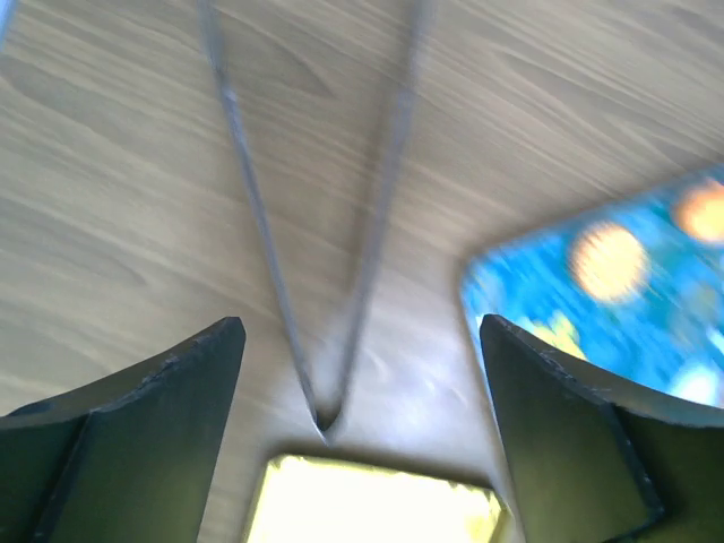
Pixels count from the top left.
1. Estimate the straight-line distance from the gripper tips to the shallow gold pan located at (315, 500).
0.199 m
2. What's the approach distance from the fingertips to the orange cookie located at (609, 260)?
0.099 m
3. left/right distance from the fingertips to the orange cookie located at (609, 260)
right by 0.154 m
